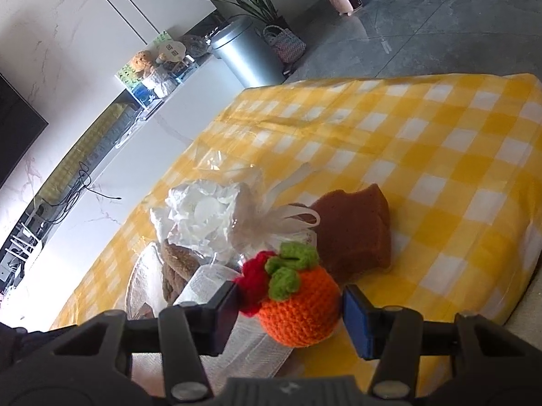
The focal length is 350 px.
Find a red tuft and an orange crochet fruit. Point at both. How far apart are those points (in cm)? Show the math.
Red tuft: pixel (252, 281), depth ≈ 12.9 cm
Orange crochet fruit: pixel (303, 320), depth ≈ 12.4 cm
Difference across the image ≈ 2.4 cm
Depth difference = 12.9 − 12.4 = 0.5 cm
Distance = √(difference across the image² + depth difference²) = √(2.4² + 0.5²) = 2.5 cm
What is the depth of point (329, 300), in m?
0.127
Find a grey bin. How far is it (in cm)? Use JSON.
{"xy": [239, 45], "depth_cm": 154.2}
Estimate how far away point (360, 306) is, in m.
0.107
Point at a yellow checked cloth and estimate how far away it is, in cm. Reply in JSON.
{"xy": [466, 156], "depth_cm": 26.9}
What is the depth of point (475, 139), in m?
0.274
